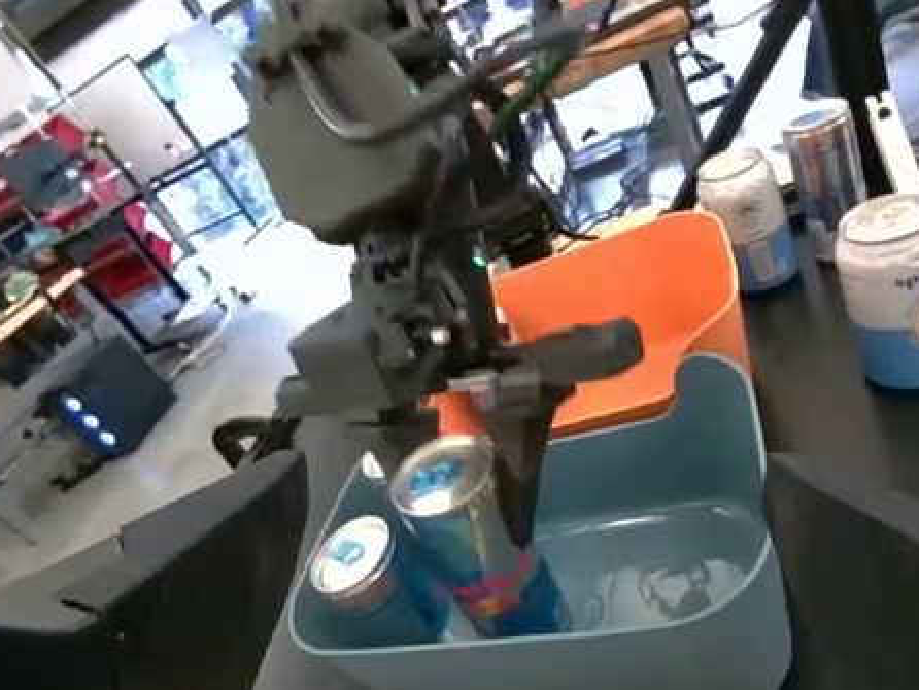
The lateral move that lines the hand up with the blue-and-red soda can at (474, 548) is 1.2 cm to the left.
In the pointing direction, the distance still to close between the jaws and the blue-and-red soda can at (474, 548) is 17.0 cm.
